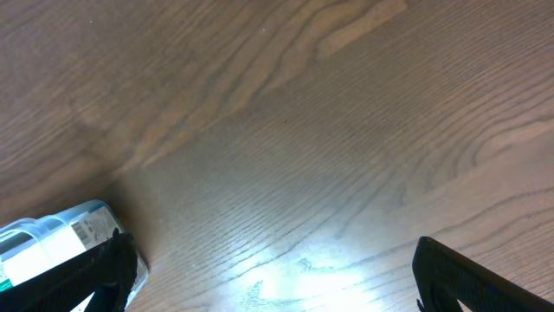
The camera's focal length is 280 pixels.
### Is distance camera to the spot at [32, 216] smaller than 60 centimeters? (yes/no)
yes

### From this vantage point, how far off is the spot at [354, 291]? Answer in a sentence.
The picture puts the spot at [354, 291] at a depth of 32.3 centimeters.

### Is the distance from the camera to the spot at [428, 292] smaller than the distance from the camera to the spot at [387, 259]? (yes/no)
yes

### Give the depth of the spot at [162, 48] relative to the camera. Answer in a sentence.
In this image, the depth of the spot at [162, 48] is roughly 29.2 centimeters.

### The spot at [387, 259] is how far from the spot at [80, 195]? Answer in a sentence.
Between the spot at [80, 195] and the spot at [387, 259], the distance is 35.5 centimeters.

